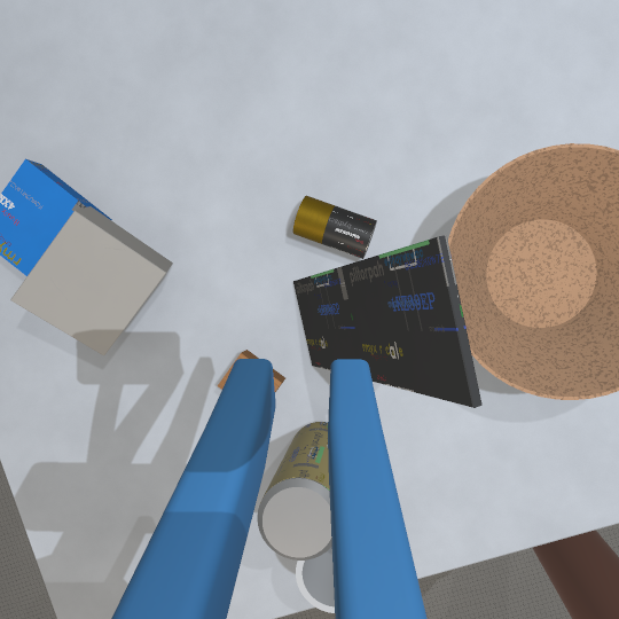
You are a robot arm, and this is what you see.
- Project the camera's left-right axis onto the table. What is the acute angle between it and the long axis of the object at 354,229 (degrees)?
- 19°
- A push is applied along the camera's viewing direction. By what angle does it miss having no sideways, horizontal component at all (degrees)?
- 8°
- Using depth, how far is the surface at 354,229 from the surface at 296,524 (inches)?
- 8.5 in
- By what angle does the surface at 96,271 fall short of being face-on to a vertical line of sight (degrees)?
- 18°
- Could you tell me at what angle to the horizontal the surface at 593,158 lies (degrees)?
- 60°
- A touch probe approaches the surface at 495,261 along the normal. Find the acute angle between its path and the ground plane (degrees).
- 89°
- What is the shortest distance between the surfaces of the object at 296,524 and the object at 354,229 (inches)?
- 5.6 in
